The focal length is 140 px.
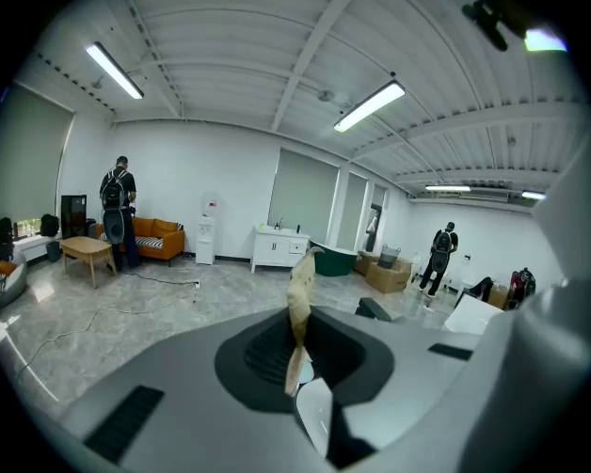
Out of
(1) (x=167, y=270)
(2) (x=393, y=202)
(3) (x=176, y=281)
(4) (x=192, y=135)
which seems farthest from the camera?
(2) (x=393, y=202)

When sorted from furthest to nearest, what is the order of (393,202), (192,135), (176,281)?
(393,202) > (192,135) > (176,281)

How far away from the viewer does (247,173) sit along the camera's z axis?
8.415 feet

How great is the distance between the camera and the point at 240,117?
2.123 meters

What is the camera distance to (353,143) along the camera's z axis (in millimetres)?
2557

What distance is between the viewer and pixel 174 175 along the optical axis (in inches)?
82.81

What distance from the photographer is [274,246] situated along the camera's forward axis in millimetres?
2485

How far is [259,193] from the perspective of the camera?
8.922ft

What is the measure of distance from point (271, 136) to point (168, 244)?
2.765 meters

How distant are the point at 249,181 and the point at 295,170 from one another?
98.9 centimetres

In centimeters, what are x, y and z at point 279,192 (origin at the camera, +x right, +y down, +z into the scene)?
(-34.5, -92.7, 288.0)

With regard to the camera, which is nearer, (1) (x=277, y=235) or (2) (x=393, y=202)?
(1) (x=277, y=235)

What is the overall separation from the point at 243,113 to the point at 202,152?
1.067m

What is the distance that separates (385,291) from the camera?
92.51 inches

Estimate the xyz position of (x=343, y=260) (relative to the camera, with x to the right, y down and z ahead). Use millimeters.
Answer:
(1021, 498, 2880)

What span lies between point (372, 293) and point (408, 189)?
357.1 centimetres

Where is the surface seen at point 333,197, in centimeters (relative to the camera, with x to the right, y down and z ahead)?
(93.1, -94.7, 333.9)

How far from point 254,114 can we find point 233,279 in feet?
9.653

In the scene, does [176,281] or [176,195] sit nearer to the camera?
[176,281]

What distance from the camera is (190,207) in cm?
233.3

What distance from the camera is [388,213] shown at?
12.423ft

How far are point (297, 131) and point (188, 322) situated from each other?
11.245ft

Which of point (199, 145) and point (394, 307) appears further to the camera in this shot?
point (199, 145)
